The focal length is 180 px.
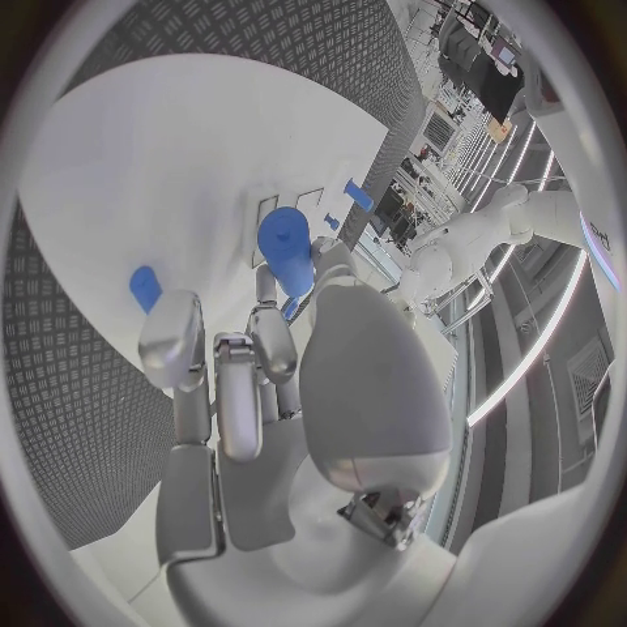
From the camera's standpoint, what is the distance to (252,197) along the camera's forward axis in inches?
3.99

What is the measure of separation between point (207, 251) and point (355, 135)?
0.186 m

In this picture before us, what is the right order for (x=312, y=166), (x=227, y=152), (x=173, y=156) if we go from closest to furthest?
(x=173, y=156) < (x=227, y=152) < (x=312, y=166)

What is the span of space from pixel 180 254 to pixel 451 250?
1.326 ft

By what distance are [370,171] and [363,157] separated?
3.87 inches

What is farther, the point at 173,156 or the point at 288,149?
the point at 288,149

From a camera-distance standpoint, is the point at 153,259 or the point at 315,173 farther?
the point at 315,173

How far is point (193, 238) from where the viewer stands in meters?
0.088

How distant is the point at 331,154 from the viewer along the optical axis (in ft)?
0.483

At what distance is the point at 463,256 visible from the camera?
0.834ft

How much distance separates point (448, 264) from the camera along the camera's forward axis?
26.3 cm

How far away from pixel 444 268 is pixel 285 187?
0.310 meters

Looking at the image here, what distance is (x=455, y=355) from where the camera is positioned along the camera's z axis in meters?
1.087

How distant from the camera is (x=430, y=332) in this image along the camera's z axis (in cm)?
111.7

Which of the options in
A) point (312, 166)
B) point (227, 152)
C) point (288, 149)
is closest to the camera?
point (227, 152)

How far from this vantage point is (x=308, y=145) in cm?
11.7

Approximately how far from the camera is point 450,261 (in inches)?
10.33

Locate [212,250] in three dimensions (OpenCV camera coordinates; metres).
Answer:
(-0.064, -0.034, 0.106)

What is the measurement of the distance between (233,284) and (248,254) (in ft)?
0.092

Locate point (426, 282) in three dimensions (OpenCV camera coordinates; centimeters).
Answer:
(22.7, -4.6, 29.0)

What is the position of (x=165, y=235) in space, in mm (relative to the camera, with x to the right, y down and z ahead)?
(-74, -32, 70)

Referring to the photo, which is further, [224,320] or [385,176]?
[385,176]

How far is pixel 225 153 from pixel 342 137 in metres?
0.130
